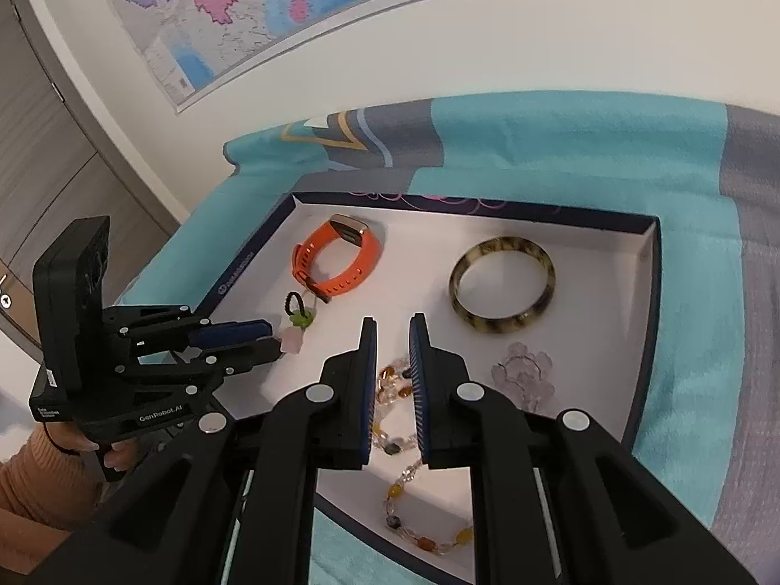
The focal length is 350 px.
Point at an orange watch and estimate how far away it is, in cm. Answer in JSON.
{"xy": [353, 231], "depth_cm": 25.1}
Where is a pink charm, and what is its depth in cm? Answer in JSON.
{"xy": [290, 340], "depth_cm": 22.5}
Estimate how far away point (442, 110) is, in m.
0.290
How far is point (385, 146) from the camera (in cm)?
35.9
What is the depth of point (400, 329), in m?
0.201
